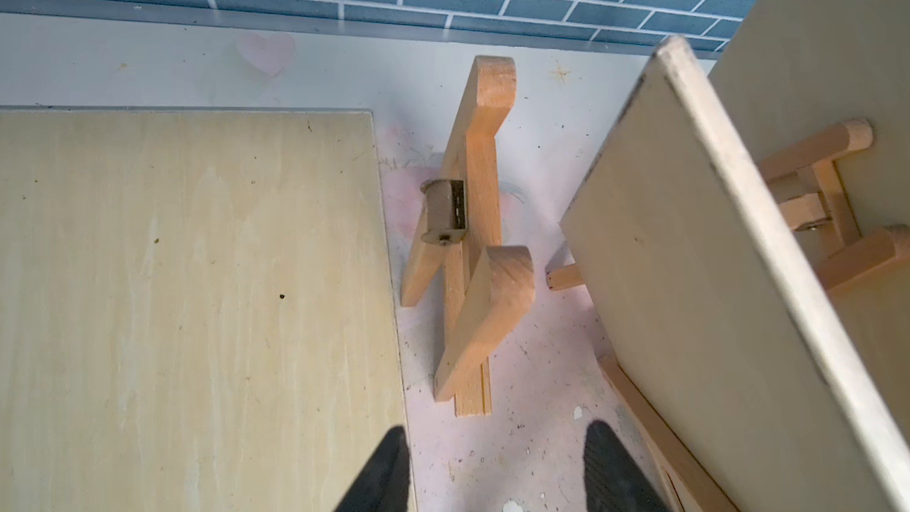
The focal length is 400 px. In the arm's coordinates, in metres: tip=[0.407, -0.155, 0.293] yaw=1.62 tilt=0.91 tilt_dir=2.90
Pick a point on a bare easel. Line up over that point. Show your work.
Bare easel: pixel (476, 214)
Where the gripper would land: (382, 392)
Gap right in the image ≈ 0.007 m
Gap up in the image ≈ 0.068 m
Image right, in the arm's axes = (cos(yaw), sin(yaw)) = (cos(1.62), sin(1.62)) = (-0.049, 0.999)
Image up, in the arm's axes = (-sin(yaw), cos(yaw)) = (-0.999, -0.049)
Move = gap right × image right + gap up × image up = 0.007 × (-0.049, 0.999) + 0.068 × (-0.999, -0.049) = (-0.068, 0.004) m
Target = tip + move = (0.407, -0.155) + (-0.068, 0.004) = (0.339, -0.151) m
Length of the move = √((-0.068)² + 0.004²) = 0.068 m
Already lined up (within 0.02 m)? 0.068 ≥ 0.02, so no
